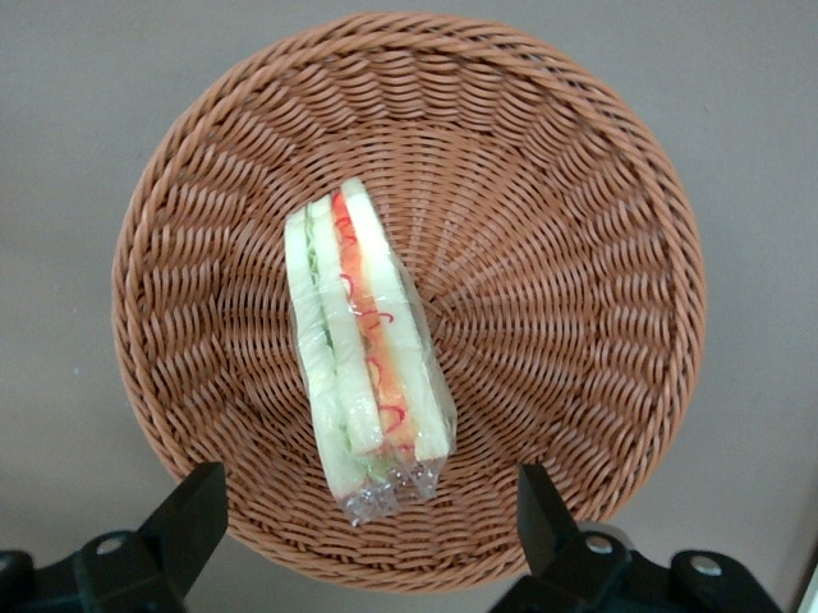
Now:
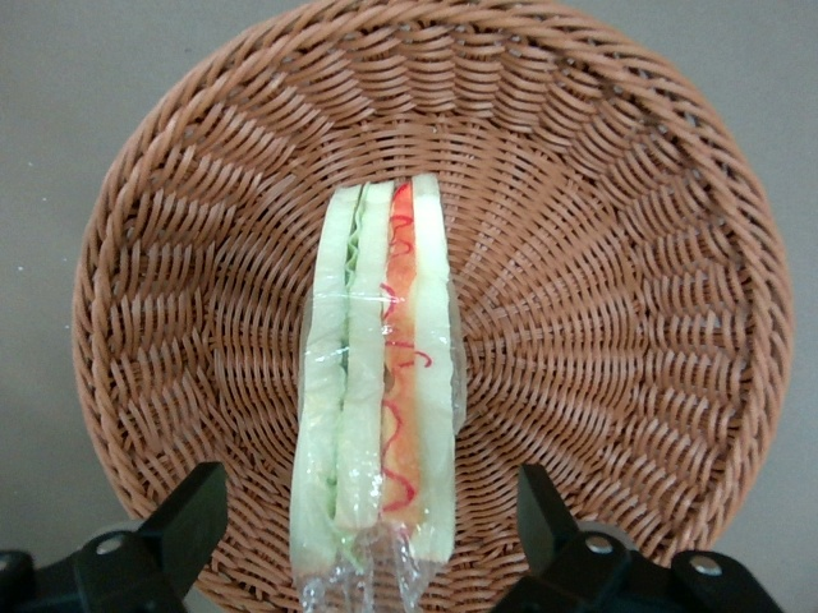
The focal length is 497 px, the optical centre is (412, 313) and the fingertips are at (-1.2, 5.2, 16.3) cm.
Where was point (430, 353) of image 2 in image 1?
[390, 311]
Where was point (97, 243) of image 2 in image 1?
[123, 276]
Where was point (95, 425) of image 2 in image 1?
[148, 426]
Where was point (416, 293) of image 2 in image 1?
[366, 271]
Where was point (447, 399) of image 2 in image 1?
[413, 339]
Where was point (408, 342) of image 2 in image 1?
[372, 309]
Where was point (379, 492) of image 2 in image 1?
[378, 421]
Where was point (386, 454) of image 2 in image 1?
[378, 394]
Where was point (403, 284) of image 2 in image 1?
[354, 268]
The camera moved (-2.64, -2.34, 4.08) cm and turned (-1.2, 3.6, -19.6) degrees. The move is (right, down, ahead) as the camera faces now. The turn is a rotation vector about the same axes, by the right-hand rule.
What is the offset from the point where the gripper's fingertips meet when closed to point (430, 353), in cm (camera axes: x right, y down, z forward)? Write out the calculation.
In image 1: (390, 311)
Lens distortion: small
With the camera's turn undone = (390, 311) rotated by (1.2, -3.6, 19.6) degrees = (363, 288)
Disparity in x = 363 − 430 = -67 px
Pixels from centre = 363 − 412 = -49 px
Depth = (focal length × move right − pixels from centre × move ahead) / disparity = (497 × (-2.64) − (-49) × 4.08) / (-67) = (-1312.08 − (-199.92)) / (-67) = -1112.16 / (-67) = 16.6 cm
Right of the camera = (x − centre x) × depth / focal length = (430 − 412) × 16.6 / 497 = 0.6 cm
Down from the camera = (y − centre y) × depth / focal length = (353 − 313) × 16.6 / 497 = 1.3 cm
Offset = (right, down, depth) − fingertips = (0.6, 1.3, 16.6) − (-1.2, 5.2, 16.3) = (1.8, -3.9, 0.3) cm
Between the fingers? no
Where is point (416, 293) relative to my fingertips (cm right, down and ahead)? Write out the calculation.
In image 1: (366, 271)
Lens distortion: small
With the camera's turn undone = (366, 271) rotated by (1.2, -3.6, 19.6) degrees = (353, 242)
Disparity in x = 353 − 416 = -63 px
Pixels from centre = 353 − 412 = -59 px
Depth = (focal length × move right − pixels from centre × move ahead) / disparity = (497 × (-2.64) − (-59) × 4.08) / (-63) = (-1312.08 − (-240.72)) / (-63) = -1071.36 / (-63) = 17.0 cm
Right of the camera = (x − centre x) × depth / focal length = (416 − 412) × 17.0 / 497 = 0.1 cm
Down from the camera = (y − centre y) × depth / focal length = (293 − 313) × 17.0 / 497 = -0.7 cm
Offset = (right, down, depth) − fingertips = (0.1, -0.7, 17.0) − (-1.2, 5.2, 16.3) = (1.3, -5.9, 0.7) cm
Between the fingers? no
